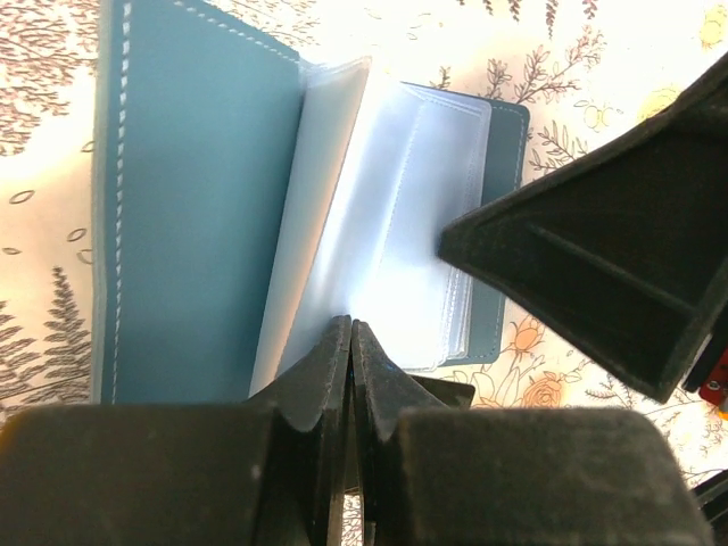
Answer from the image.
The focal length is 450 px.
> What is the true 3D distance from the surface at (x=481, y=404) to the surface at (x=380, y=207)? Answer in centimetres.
approximately 11.2 centimetres
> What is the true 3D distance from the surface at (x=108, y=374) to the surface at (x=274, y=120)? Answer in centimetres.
approximately 9.0 centimetres
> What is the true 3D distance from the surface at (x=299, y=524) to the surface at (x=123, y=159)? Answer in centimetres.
approximately 10.5 centimetres
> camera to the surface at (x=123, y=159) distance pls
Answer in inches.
approximately 4.7 inches
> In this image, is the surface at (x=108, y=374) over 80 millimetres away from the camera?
yes
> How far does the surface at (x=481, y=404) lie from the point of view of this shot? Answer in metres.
approximately 0.200 metres
